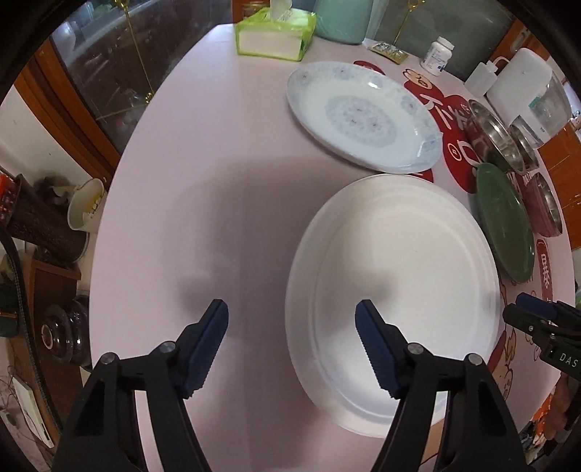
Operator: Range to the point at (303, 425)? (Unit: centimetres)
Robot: 12.9 centimetres
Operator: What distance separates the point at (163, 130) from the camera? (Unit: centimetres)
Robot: 18.5 centimetres
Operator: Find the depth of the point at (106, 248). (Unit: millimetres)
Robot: 147 millimetres
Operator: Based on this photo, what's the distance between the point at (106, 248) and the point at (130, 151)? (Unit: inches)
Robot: 4.1 inches
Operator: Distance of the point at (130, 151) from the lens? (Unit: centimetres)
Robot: 17.5 centimetres
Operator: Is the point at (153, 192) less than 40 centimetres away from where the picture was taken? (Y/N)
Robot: Y
